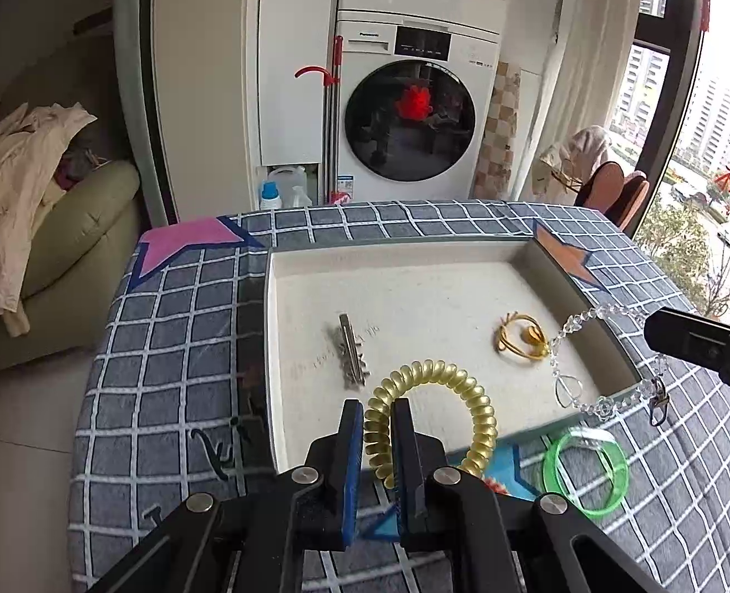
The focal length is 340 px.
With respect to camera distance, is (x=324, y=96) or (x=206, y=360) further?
(x=324, y=96)

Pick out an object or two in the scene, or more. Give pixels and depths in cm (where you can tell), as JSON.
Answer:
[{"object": "tray", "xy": [532, 252], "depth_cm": 35.8}, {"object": "green bangle", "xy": [588, 471]}, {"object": "bead chain", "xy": [591, 362]}, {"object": "yellow coil", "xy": [432, 414], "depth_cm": 22.5}]

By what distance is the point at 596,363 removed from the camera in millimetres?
261

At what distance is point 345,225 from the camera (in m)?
0.41

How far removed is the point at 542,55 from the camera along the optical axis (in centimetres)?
110.3

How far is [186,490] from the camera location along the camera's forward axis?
0.17 metres

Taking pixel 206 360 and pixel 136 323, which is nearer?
pixel 206 360

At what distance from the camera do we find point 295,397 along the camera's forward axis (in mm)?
232

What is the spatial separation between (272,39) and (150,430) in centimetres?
118.9

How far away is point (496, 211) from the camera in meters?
0.47

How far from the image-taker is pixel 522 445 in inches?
8.27

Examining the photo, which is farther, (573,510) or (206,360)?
(206,360)

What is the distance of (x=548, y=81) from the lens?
1172 mm

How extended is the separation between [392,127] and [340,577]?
126.7 centimetres

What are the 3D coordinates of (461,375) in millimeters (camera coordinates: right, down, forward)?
(38, 31, 128)

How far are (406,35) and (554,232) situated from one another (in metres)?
0.93

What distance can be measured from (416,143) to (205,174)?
760mm

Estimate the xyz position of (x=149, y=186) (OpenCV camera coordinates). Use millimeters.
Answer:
(-671, -353, 877)
